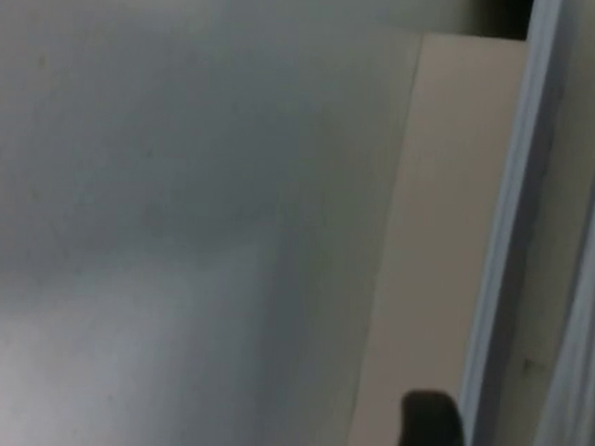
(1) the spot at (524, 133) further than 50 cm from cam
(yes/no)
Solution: no
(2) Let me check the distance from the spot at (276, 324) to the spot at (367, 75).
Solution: 6.4 cm
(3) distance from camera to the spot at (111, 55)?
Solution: 12.8 cm
